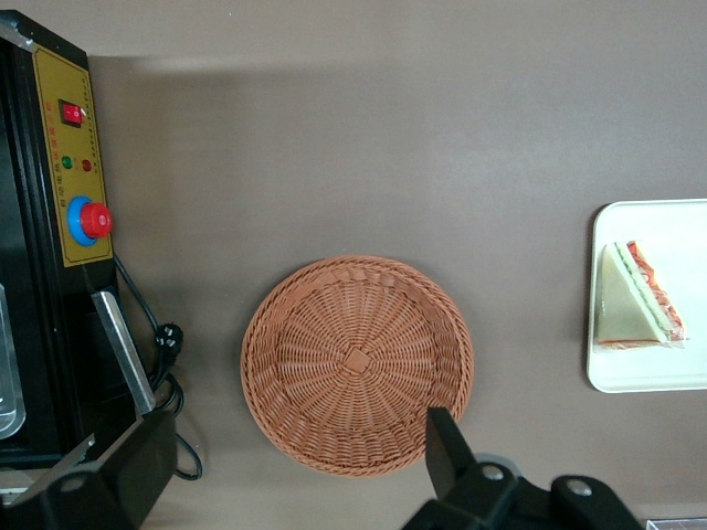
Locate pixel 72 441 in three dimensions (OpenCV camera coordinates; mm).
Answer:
(-310, 186, 464)

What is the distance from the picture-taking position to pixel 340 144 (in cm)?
55.2

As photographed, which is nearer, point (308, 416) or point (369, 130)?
point (369, 130)

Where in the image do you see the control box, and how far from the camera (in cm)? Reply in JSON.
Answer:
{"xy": [62, 166], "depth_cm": 45.8}

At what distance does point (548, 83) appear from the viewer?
0.543m

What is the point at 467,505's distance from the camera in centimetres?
9.0

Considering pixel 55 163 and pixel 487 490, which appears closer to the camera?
pixel 487 490

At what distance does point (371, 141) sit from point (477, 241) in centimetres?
19.2

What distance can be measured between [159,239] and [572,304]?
567 millimetres

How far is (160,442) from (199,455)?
553mm

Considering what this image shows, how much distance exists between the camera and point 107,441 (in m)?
0.511

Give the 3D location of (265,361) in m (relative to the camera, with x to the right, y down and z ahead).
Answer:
(-0.119, 0.119, 0.561)

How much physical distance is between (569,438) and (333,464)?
343 mm

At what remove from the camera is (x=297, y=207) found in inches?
22.17

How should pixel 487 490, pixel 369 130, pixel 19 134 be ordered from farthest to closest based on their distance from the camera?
pixel 369 130, pixel 19 134, pixel 487 490

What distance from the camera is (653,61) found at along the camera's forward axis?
0.540 metres

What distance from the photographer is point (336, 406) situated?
1.944 ft

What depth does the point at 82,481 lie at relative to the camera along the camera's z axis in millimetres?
99

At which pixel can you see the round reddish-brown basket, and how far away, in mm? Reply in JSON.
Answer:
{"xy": [356, 363], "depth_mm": 582}

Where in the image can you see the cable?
(166,343)
